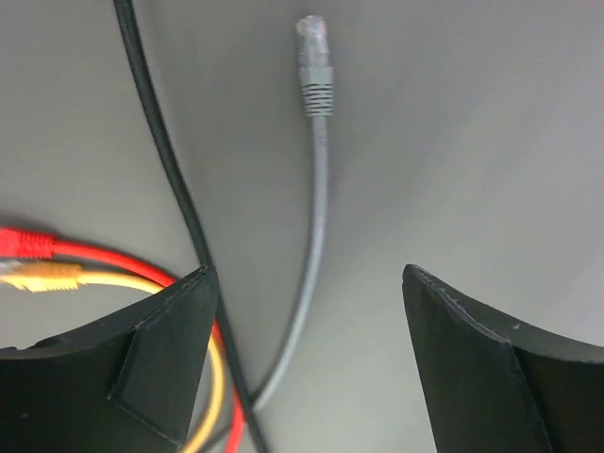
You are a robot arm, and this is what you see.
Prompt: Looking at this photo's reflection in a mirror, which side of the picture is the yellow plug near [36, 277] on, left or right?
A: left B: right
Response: B

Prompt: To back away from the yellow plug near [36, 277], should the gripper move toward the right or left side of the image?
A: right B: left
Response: A

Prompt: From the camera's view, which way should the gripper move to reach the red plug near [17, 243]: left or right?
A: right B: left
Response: B

